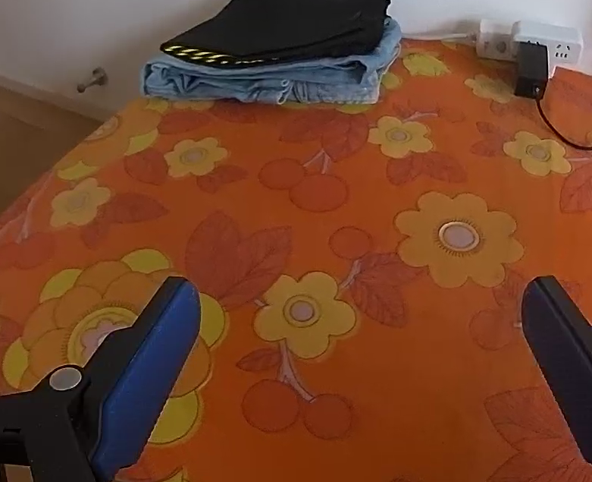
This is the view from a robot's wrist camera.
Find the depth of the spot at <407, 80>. 21.2 in.
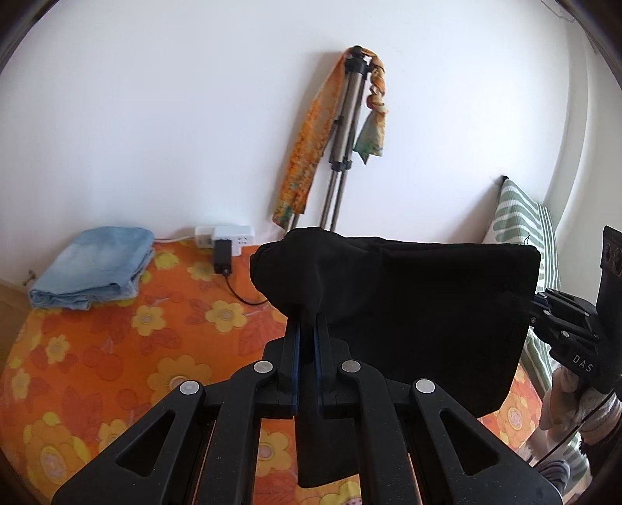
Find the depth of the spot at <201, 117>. 15.9 in.
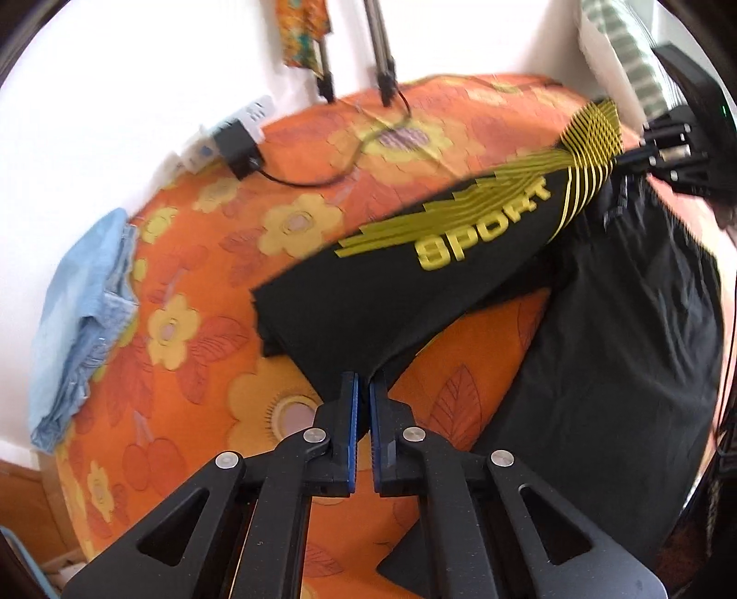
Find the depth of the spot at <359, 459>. 5.9 in.
